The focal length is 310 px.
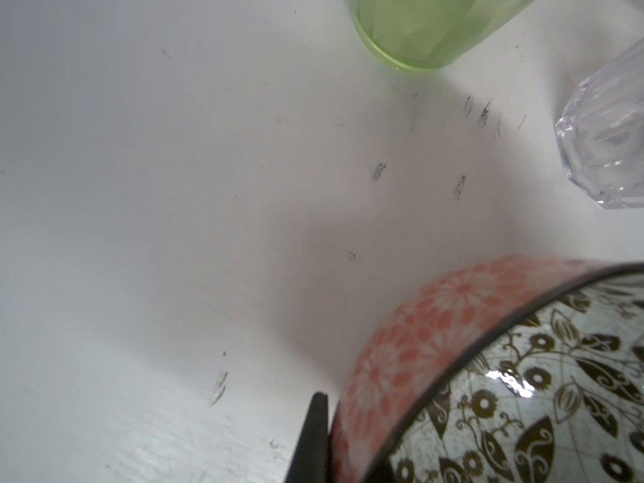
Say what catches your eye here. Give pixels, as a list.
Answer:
- flowery bowl [422,342]

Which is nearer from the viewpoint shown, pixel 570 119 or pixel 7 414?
pixel 7 414

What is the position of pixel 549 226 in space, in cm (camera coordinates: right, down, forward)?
(11.2, -0.7, 14.5)

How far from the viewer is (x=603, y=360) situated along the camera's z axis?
0.353ft

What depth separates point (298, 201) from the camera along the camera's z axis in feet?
0.432

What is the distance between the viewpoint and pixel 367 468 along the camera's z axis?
5.6 centimetres

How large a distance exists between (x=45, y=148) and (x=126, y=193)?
0.109ft

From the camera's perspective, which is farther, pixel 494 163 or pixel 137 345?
pixel 494 163

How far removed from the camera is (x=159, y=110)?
128 millimetres

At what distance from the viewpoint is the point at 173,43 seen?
0.129 m

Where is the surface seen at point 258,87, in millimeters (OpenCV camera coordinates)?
(-27, -63, 132)

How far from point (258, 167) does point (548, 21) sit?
16.5 cm

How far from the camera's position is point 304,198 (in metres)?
0.132

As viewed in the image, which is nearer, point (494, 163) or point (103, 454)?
point (103, 454)

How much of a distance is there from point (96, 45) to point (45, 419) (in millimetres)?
134

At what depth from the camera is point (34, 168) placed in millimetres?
122

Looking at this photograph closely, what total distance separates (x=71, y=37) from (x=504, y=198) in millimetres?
197

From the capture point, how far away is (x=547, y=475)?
119 mm
